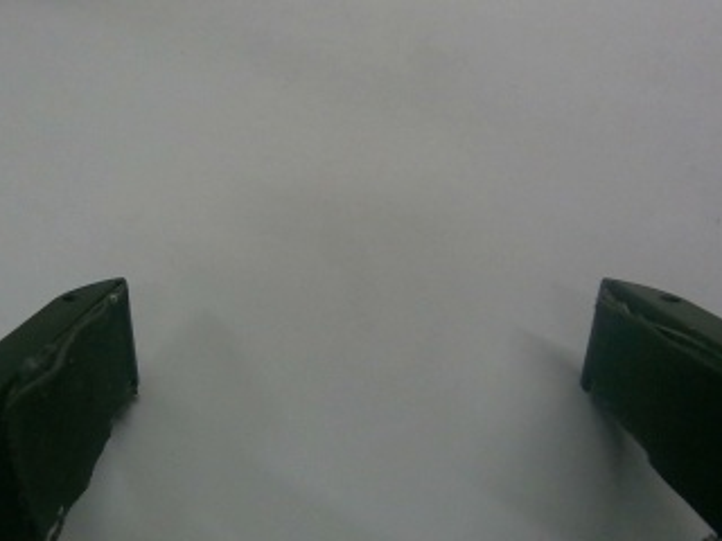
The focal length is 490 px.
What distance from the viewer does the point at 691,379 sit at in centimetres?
7.1

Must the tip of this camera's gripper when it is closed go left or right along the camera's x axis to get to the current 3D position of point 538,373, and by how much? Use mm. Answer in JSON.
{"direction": "right", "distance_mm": 43}

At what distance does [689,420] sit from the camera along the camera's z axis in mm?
72

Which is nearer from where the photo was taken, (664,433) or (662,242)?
(664,433)

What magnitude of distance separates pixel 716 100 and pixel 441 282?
0.119 m

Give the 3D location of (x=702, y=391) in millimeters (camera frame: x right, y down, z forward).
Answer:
(45, 16, 69)

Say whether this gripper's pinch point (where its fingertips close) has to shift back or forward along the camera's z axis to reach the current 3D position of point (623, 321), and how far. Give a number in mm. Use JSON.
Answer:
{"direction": "back", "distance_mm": 31}

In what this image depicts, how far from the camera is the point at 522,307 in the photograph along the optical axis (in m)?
0.129

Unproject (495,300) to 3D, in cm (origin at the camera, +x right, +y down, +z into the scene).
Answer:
(3.4, 0.8, 12.9)

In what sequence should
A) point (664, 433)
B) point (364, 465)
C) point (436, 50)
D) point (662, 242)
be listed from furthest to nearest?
point (436, 50), point (662, 242), point (364, 465), point (664, 433)

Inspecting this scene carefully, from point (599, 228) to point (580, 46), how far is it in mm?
87

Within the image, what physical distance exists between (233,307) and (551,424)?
80mm

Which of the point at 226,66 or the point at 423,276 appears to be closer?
the point at 423,276

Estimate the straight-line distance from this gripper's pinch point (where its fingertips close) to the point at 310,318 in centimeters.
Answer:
1.6

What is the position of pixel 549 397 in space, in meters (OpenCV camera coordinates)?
(0.043, 0.029, 0.118)

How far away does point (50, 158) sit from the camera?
5.67 inches

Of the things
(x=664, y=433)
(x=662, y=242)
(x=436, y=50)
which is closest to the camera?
(x=664, y=433)

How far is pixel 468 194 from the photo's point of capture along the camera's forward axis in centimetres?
14.4

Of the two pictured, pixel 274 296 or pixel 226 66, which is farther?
pixel 226 66

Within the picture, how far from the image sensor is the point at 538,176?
0.150 metres

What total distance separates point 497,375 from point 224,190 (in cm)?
8.9

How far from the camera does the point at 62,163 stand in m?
0.143

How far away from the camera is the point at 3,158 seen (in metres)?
0.143

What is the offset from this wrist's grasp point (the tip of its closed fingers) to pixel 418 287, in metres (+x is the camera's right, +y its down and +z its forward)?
(0.016, -0.002, 0.017)

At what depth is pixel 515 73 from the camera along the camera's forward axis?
176 millimetres

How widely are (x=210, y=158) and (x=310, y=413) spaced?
81 millimetres

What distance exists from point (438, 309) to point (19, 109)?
0.493 ft
